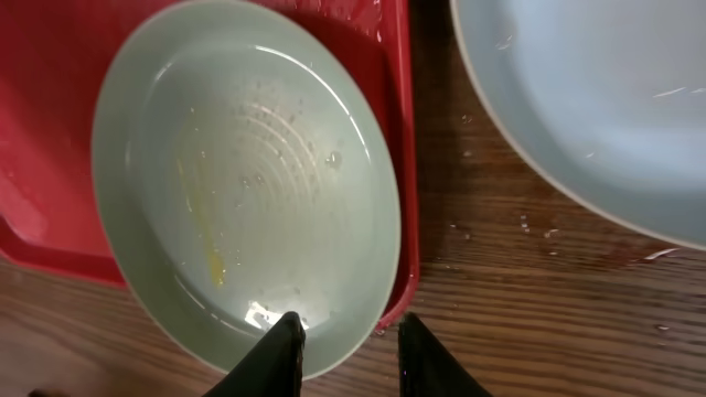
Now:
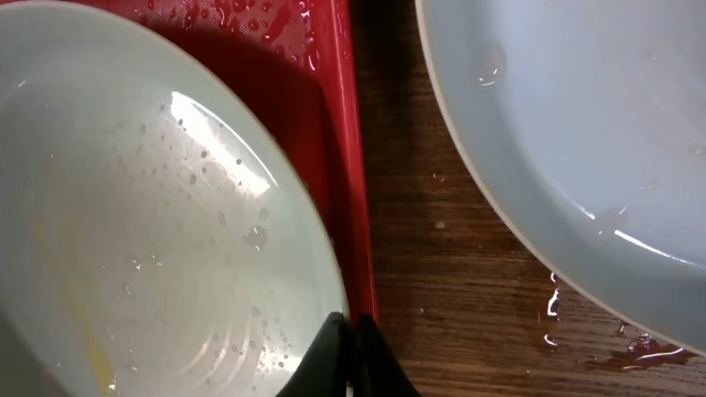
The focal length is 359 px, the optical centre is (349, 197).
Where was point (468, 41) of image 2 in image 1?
[489, 16]
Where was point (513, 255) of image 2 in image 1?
[522, 176]
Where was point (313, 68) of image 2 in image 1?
[380, 39]
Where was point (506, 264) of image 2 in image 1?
[517, 184]
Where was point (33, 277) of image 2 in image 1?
[171, 196]
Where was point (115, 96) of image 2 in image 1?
[241, 62]
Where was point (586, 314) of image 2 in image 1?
[577, 224]
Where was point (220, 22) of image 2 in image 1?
[317, 9]
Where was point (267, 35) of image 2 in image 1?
[349, 17]
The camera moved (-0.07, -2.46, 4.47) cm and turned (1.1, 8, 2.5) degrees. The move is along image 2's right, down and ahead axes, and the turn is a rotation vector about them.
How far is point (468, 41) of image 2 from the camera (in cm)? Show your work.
In image 1: (489, 16)
Lens distortion: small
Corrected for the turn = (489, 16) rotated by (-1.1, -8, -2.5) degrees = (426, 27)
Shift in x = 426 - 468 = -42 px
Pixels from centre = 426 - 349 = 77 px
Depth = (focal length * move right - pixels from centre * move ahead) / shift = (359 * (-0.07) - 77 * 4.47) / (-42) = (-25.13 - 344.19) / (-42) = -369.32 / (-42) = 8.8 cm
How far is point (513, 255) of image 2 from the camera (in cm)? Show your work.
In image 1: (522, 176)
Lens distortion: small
Corrected for the turn = (522, 176) rotated by (-1.1, -8, -2.5) degrees = (463, 178)
Shift in y = 178 - 255 = -77 px
Pixels from centre = 178 - 197 = -19 px
Depth = (focal length * move down - pixels from centre * move ahead) / shift = (359 * (-2.46) - (-19) * 4.47) / (-77) = (-883.14 - (-84.93)) / (-77) = -798.21 / (-77) = 10.4 cm
